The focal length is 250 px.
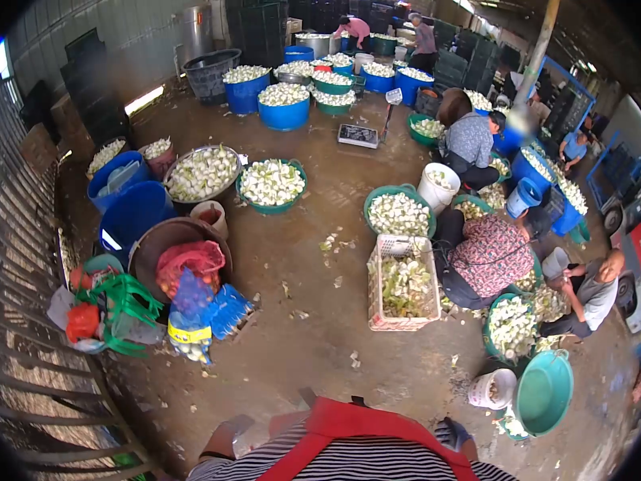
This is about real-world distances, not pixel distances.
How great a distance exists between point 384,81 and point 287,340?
3.371 metres

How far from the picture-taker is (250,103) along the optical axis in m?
2.362

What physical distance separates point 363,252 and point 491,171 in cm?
137.6

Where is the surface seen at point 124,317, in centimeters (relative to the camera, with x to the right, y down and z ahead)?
(-89.3, 35.0, 81.6)

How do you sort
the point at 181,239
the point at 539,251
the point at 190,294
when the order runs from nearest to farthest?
the point at 190,294 → the point at 181,239 → the point at 539,251

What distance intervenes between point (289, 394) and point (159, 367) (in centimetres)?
84.9

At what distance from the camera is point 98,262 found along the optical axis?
964 mm

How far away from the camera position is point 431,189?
62.87 inches

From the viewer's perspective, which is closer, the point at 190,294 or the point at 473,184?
the point at 190,294

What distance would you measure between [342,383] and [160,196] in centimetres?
153.2

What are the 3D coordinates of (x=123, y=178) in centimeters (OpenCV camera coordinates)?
(-155.3, -49.6, 142.9)

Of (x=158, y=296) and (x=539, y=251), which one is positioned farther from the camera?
(x=539, y=251)

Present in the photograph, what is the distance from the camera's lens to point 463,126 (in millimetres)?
1577

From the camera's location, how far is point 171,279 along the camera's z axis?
113.8cm

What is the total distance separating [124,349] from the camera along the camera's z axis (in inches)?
34.97

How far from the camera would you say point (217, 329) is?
1.169 metres

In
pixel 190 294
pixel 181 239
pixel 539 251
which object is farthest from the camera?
pixel 539 251

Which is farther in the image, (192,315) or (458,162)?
(458,162)

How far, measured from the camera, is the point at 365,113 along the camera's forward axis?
292.1 centimetres

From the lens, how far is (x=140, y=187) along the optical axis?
123.7 centimetres

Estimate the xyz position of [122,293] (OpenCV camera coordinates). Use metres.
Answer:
(-0.912, 0.240, 0.842)

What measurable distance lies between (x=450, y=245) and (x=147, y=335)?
1.797 meters

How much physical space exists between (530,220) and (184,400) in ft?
6.898
